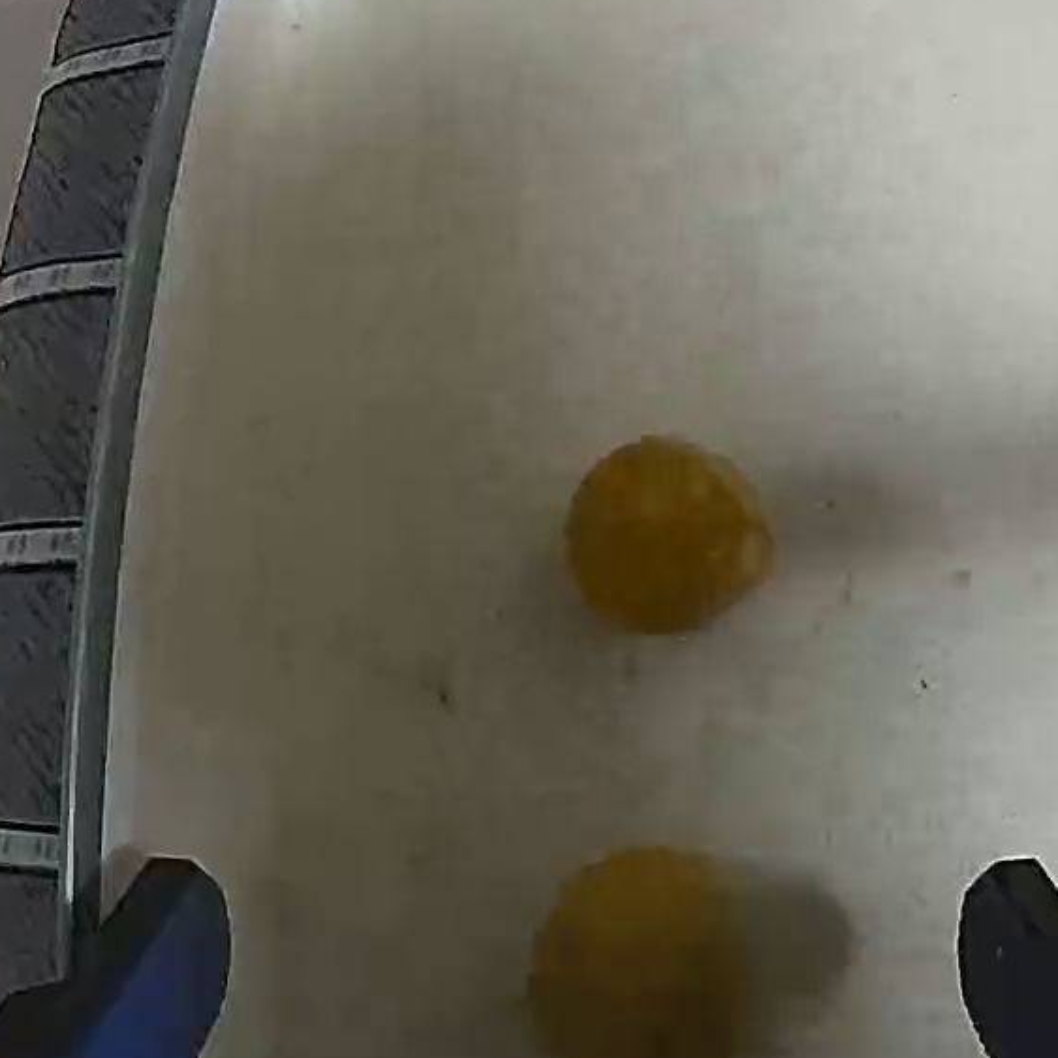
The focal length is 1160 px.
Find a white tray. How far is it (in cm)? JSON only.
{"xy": [857, 134], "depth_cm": 15.6}
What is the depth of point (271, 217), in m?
0.156
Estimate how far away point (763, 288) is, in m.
0.151
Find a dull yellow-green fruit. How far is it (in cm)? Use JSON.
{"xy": [637, 966], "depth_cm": 12.7}
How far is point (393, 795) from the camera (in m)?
0.138
